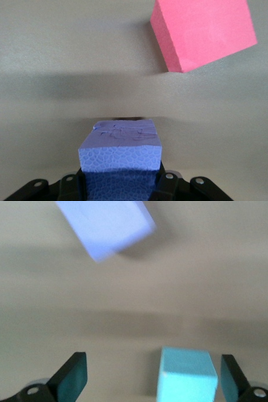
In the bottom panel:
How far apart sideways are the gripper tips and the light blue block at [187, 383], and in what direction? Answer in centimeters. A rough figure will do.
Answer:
Right 3 cm.
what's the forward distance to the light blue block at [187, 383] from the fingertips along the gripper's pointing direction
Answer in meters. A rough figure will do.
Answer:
0.07 m.
